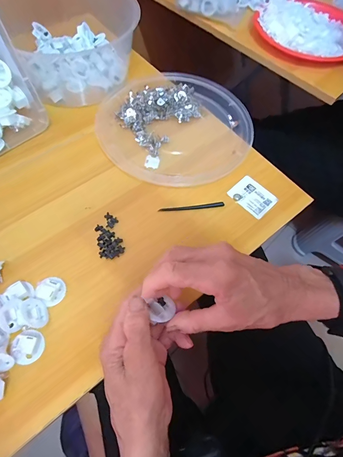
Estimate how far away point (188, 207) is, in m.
0.372
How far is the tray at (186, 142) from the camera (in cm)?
45.0
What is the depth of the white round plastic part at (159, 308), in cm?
26.8
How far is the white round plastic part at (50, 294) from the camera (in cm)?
30.9
